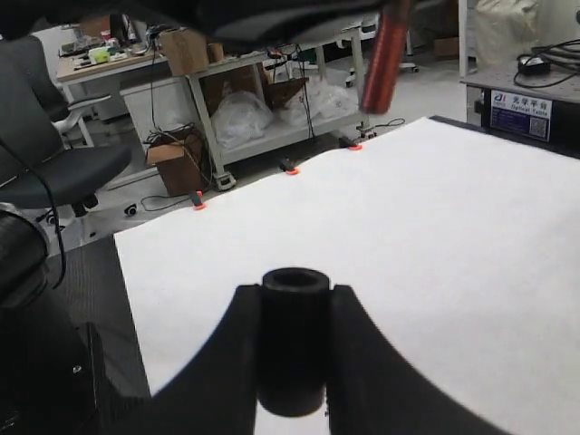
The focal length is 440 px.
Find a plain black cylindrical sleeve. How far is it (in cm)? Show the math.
Location: (292, 354)
Edges: (291, 417), (295, 268)
Span in the image = √((295 - 291)² + (417 - 268)²) = 149 px
True span ≈ 3.5 cm
Distance from the camera = focal length × true span / span in the image = 440 × 3.5 / 149 = 10.3 cm
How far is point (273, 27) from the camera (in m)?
0.164
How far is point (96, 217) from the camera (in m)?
2.187
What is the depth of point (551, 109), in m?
0.675
